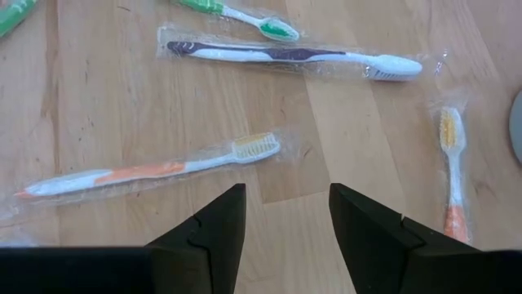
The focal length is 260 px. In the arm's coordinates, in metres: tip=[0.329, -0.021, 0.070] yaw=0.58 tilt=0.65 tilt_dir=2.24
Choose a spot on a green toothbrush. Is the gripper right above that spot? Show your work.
Green toothbrush: at (274, 28)
Going straight down, the gripper lands at: (285, 205)
Offset right in the image ≈ -0.005 m
Offset up in the image ≈ 0.125 m
Image right, in the arm's axes = (cos(yaw), sin(yaw)) = (cos(0.58), sin(0.58)) = (0.836, 0.548)
Image up, in the arm's axes = (-sin(yaw), cos(yaw)) = (-0.548, 0.836)
Move = offset right × image right + offset up × image up = -0.005 × (0.836, 0.548) + 0.125 × (-0.548, 0.836) = (-0.073, 0.102) m
Goal = tip + move = (0.329, -0.021) + (-0.073, 0.102) = (0.256, 0.081) m
Distance to move = √((-0.073)² + 0.102²) = 0.125 m
Lined up (within 0.02 m)? 0.125 ≥ 0.02, so no
